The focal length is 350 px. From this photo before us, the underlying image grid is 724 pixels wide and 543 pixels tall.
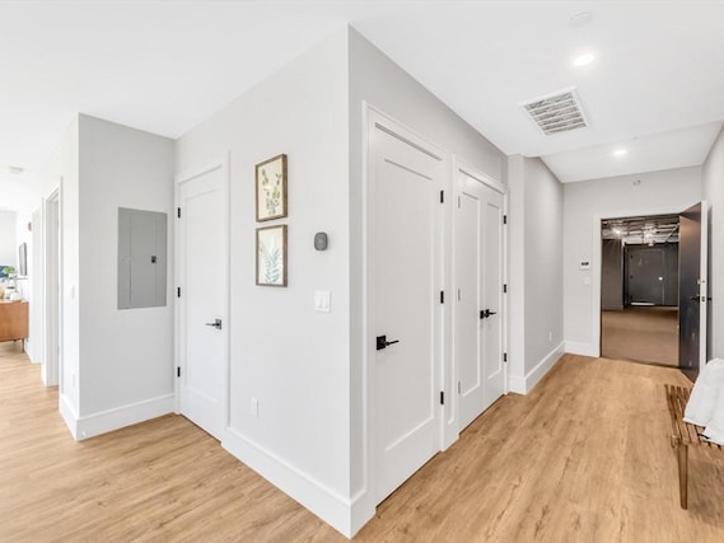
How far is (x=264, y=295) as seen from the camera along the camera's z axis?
2.26 metres

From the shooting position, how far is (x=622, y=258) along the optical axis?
1278 cm

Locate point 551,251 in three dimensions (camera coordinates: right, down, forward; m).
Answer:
(2.55, -0.27, 4.92)

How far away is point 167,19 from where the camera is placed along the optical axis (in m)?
1.72

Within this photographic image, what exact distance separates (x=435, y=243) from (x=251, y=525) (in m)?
2.00

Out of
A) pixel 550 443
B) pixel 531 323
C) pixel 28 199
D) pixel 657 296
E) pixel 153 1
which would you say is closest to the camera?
pixel 153 1

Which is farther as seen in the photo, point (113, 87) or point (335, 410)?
point (113, 87)

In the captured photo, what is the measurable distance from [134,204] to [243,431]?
214 cm

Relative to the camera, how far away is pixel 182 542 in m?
1.69

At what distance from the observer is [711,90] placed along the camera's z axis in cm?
258

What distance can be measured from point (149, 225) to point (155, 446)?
184 cm

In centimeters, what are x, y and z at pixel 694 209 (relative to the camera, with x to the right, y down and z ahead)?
(370, -70, 415)

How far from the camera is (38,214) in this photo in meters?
4.30

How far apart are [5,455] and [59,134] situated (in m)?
2.66

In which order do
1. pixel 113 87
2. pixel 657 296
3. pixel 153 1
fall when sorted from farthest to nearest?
1. pixel 657 296
2. pixel 113 87
3. pixel 153 1

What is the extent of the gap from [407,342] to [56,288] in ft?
13.6

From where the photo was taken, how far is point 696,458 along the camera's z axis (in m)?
2.62

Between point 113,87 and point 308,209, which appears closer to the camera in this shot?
point 308,209

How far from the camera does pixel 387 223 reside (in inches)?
81.4

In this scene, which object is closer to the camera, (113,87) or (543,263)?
(113,87)

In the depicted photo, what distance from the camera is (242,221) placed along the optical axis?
8.01 feet

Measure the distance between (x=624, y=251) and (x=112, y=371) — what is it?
619 inches

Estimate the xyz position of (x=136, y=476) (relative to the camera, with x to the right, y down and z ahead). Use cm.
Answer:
(-146, 133, 221)
